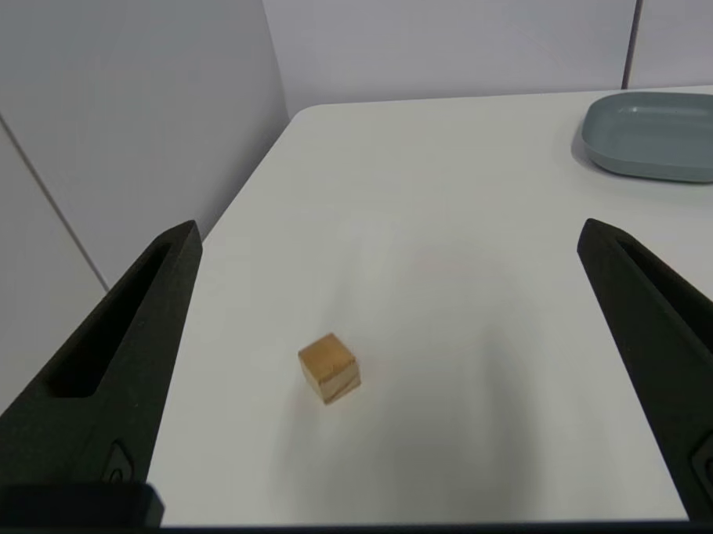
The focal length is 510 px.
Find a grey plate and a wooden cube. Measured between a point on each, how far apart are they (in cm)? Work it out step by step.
Grey plate: at (683, 137), depth ~ 44.4 cm
Wooden cube: at (328, 360), depth ~ 28.6 cm
Difference in the image plane ~ 34.7 cm
Depth difference = 44.4 - 28.6 = 15.8 cm
Straight-line distance = sqrt(difference in the image plane**2 + depth difference**2) = sqrt(34.7**2 + 15.8**2) = 38.1 cm
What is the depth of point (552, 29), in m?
0.53
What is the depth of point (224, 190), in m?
0.51
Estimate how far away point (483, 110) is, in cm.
55.8
